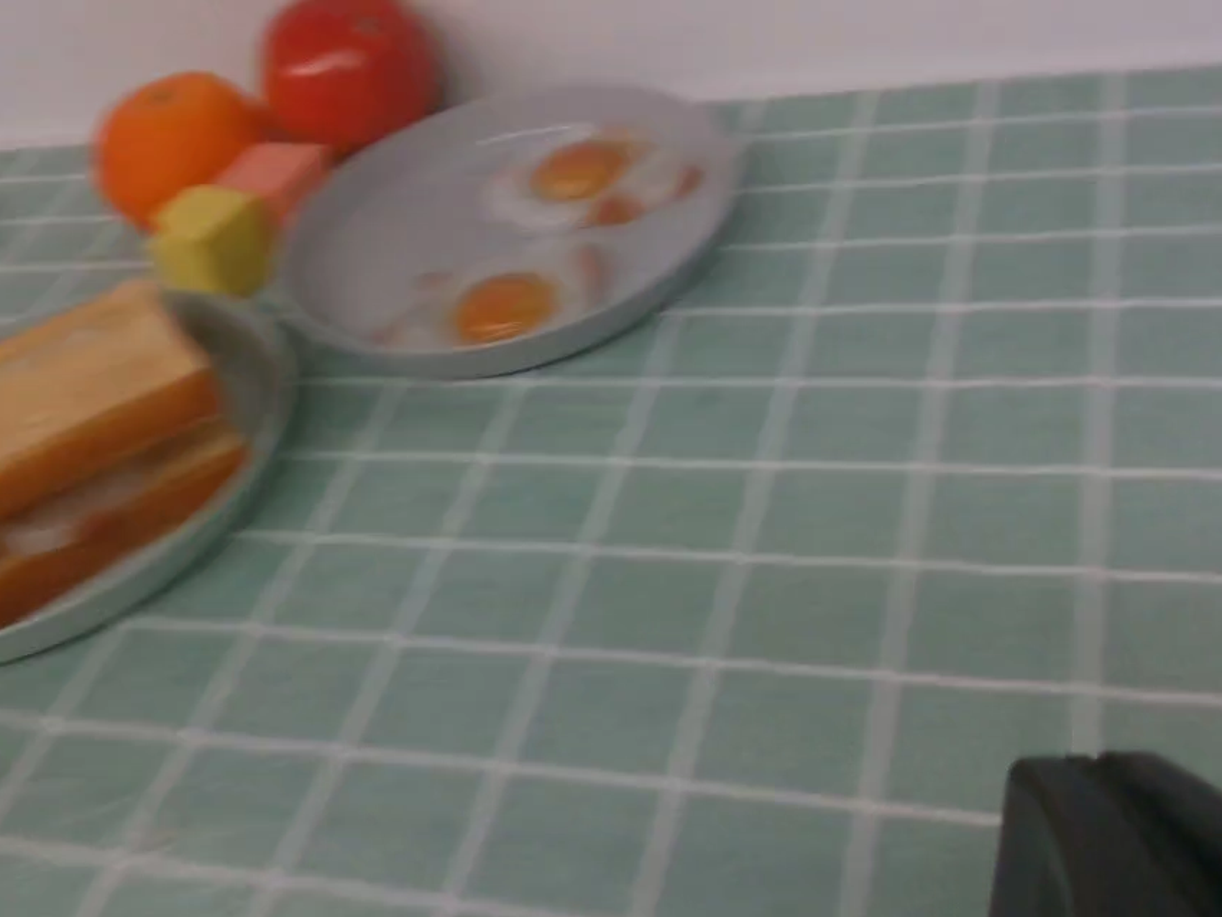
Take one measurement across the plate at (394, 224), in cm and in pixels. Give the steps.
Physical size ≈ 18.5 cm
Edges: (282, 294), (739, 170)
Size in pixels = √((739 − 282)² + (294 − 170)²) = 474 px
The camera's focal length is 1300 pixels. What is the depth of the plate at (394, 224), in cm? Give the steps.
Depth = focal length × physical size ÷ size in pixels = 1300 × 18.5 ÷ 474 = 50.7 cm
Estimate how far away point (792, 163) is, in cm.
53.6
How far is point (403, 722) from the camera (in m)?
0.368
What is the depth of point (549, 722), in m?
0.357
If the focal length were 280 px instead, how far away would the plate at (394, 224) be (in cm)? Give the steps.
Depth = focal length × physical size ÷ size in pixels = 280 × 18.5 ÷ 474 = 10.9 cm
